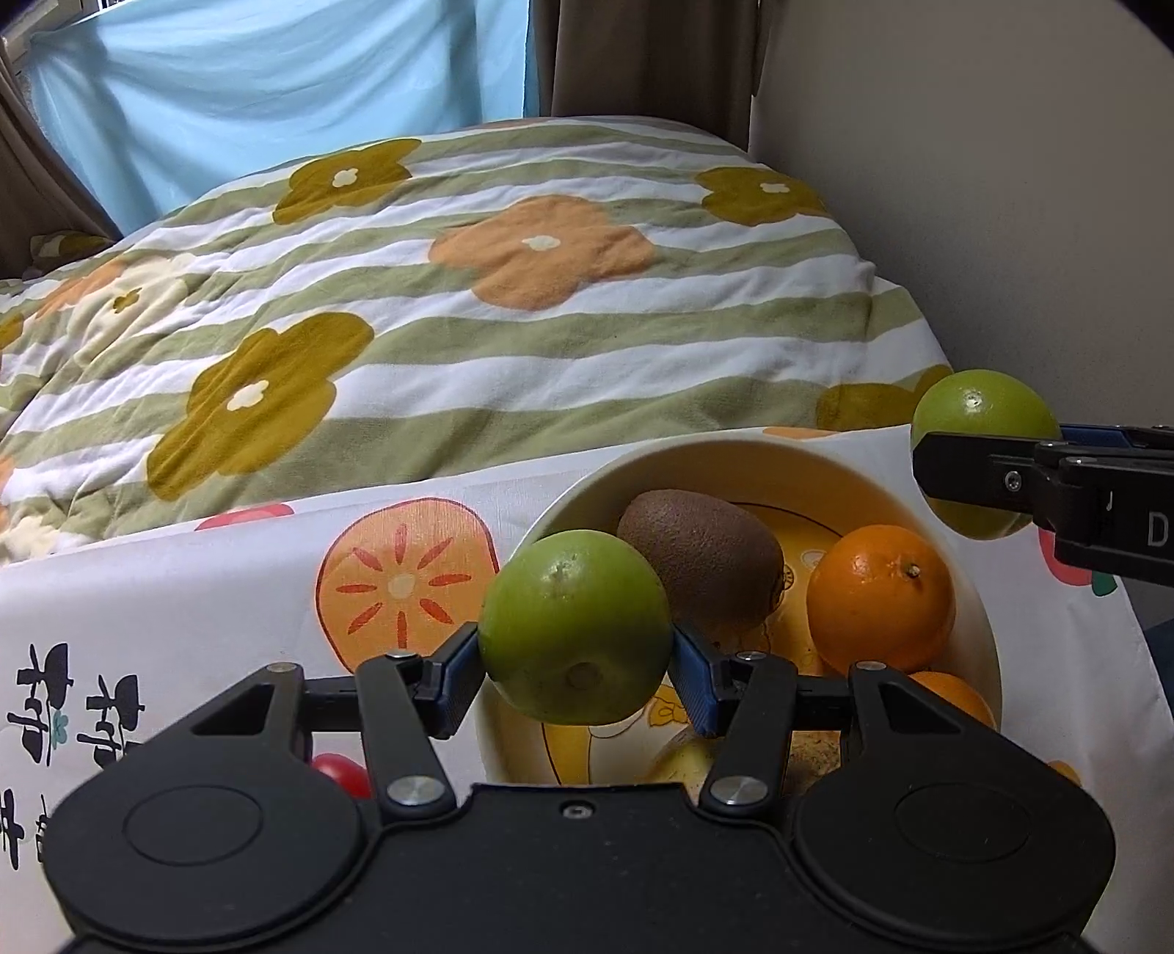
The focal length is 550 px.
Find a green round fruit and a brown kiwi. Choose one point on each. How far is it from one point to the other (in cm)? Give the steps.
Green round fruit: pixel (577, 628), depth: about 11.8 cm
Brown kiwi: pixel (701, 558), depth: about 18.7 cm
Gap in the image plane: about 4.4 cm
Depth gap = 18.7 - 11.8 = 6.9 cm
Straight-line distance = sqrt(gap in the image plane^2 + depth gap^2) = sqrt(4.4^2 + 6.9^2) = 8.2 cm
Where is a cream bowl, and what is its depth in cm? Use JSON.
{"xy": [734, 450], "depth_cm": 21.9}
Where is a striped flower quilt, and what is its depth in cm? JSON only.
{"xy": [441, 309], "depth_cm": 58.0}
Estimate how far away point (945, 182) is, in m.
0.60
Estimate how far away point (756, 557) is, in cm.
18.5
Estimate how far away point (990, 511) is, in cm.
12.2
